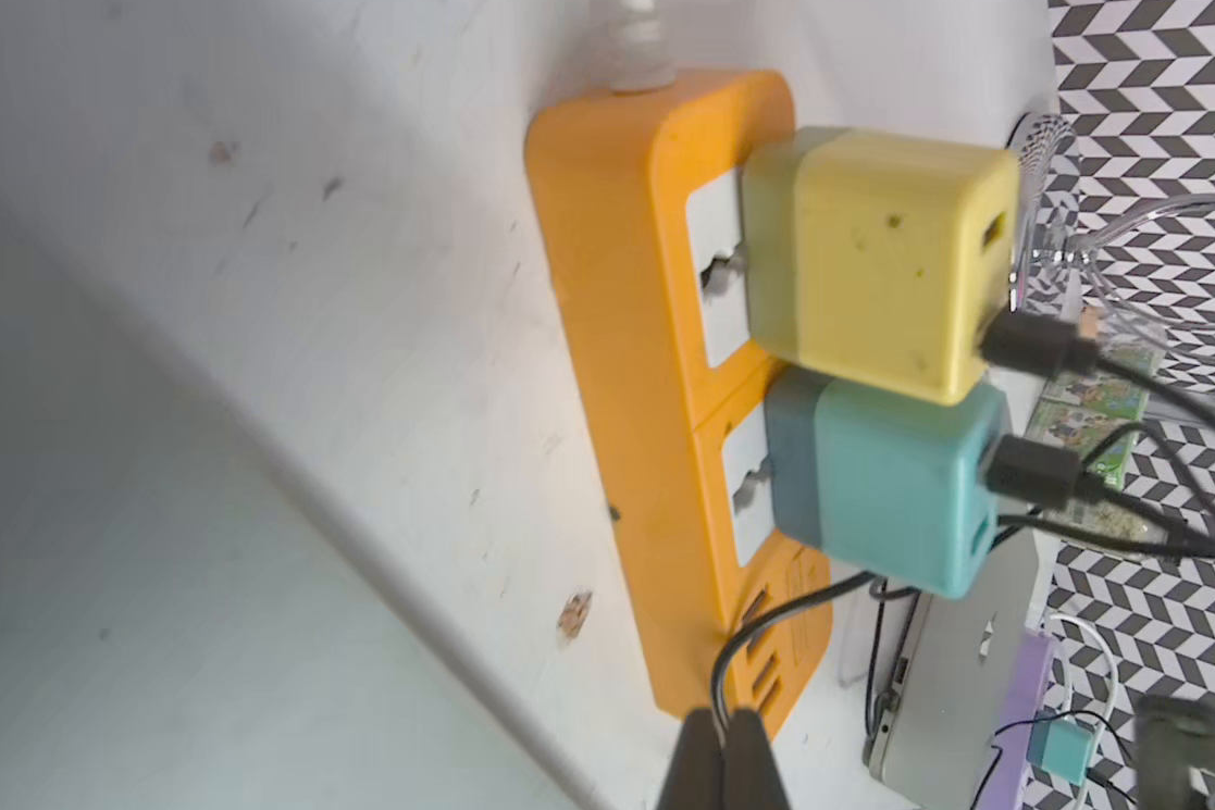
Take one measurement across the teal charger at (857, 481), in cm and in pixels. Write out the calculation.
Physical size ≈ 4.6 cm
Endpoints: (772, 475), (988, 491)
Size in the image = √((988 - 772)² + (491 - 475)²) = 217 px
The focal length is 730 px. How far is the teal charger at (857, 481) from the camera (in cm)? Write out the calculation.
Distance from the camera = focal length · physical size / size in the image = 730 · 4.6 / 217 = 15.5 cm
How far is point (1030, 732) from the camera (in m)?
0.617
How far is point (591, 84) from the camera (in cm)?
15.3
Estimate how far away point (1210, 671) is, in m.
0.766
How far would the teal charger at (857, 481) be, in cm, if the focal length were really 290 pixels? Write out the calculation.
Distance from the camera = focal length · physical size / size in the image = 290 · 4.6 / 217 = 6.1 cm
